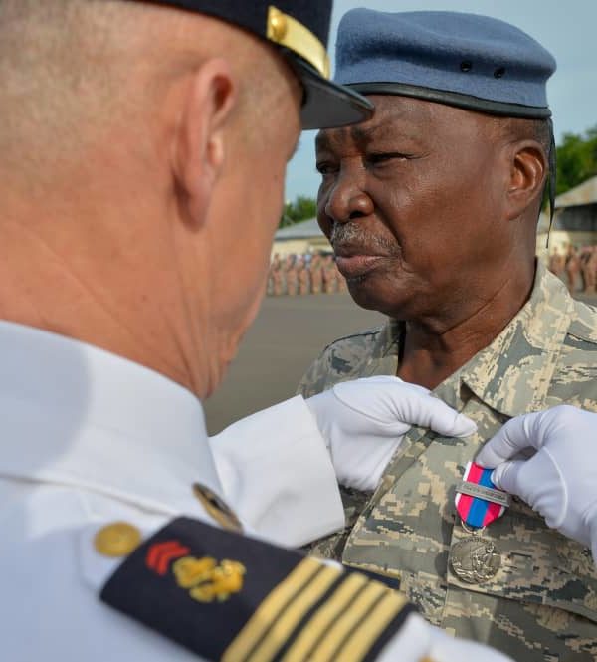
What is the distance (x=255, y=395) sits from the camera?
7.46 metres

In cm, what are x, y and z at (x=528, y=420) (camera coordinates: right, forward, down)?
(54, 166, 21)

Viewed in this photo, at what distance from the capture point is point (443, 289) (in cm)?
198

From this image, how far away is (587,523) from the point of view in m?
1.46

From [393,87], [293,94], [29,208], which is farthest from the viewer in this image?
[393,87]

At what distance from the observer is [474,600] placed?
1668mm

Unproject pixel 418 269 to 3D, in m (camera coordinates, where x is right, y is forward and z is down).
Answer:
(0.33, 1.95, -0.17)

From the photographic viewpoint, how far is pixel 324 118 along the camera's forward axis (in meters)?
1.18

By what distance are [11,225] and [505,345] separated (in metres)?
1.46

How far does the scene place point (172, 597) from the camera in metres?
0.67

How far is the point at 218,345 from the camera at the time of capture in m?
1.00

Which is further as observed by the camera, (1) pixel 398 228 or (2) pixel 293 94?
(1) pixel 398 228

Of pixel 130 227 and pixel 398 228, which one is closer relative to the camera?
pixel 130 227

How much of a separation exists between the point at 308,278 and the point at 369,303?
23.4 meters

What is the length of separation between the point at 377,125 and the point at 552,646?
1.34 m

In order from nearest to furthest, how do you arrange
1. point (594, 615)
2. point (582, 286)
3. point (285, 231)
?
1. point (594, 615)
2. point (582, 286)
3. point (285, 231)

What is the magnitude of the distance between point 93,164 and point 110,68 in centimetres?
11

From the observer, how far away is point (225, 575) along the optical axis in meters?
0.69

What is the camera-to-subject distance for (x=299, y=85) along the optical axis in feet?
3.32

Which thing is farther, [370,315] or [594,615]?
[370,315]

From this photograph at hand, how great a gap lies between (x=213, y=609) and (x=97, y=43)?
0.62m

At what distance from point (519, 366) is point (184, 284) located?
4.14 ft

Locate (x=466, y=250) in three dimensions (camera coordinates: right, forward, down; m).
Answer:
(0.46, 1.93, -0.22)
